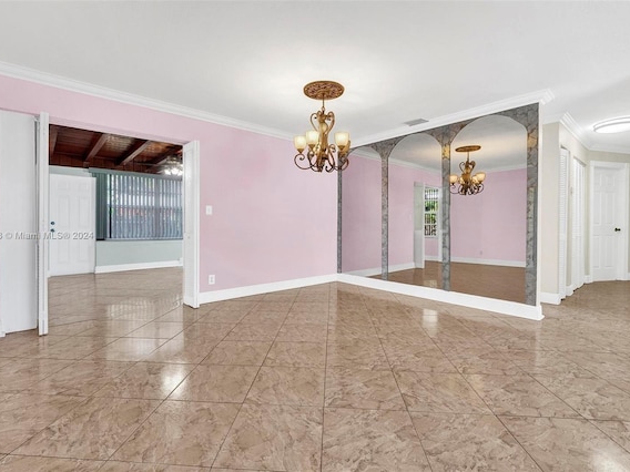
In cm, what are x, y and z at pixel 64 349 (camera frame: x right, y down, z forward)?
(-217, 99, 279)

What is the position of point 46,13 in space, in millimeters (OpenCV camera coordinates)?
(-1935, -1598, 2310)

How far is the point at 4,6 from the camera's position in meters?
2.22

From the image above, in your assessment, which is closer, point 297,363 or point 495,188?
point 297,363

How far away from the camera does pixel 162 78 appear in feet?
10.8

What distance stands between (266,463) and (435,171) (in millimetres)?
7676

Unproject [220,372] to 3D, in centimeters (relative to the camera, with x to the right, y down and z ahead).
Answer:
(-70, 101, 240)

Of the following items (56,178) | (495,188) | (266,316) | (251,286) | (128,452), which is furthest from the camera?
(495,188)

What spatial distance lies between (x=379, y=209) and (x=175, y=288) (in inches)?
168

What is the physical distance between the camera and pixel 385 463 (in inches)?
59.4

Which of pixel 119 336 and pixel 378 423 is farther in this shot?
pixel 119 336

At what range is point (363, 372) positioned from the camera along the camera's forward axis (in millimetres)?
2431

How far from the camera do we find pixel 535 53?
9.52 ft

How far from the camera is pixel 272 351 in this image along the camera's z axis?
2.82 meters

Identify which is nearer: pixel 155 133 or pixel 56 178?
pixel 155 133

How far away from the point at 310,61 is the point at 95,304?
4.17 meters

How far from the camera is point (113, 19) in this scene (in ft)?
7.80

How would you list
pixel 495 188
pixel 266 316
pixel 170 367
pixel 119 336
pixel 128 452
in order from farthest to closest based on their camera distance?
pixel 495 188 > pixel 266 316 > pixel 119 336 > pixel 170 367 > pixel 128 452

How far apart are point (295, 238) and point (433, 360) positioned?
3311 millimetres

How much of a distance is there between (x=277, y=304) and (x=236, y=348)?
1593 mm

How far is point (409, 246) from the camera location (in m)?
7.82

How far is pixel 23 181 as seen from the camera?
3.22m

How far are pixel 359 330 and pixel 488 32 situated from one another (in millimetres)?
2821
